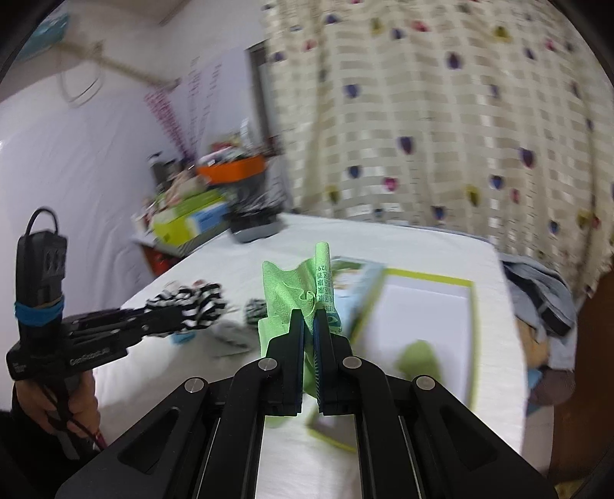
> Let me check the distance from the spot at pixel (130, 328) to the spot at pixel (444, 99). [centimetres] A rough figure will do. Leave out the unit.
82
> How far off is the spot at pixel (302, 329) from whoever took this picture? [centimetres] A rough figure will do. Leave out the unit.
10
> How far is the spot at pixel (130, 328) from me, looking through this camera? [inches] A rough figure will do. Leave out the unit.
5
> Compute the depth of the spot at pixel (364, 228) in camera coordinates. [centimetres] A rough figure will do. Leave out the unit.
59
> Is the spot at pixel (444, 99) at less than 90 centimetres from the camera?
yes
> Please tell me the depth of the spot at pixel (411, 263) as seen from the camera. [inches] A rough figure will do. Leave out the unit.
17
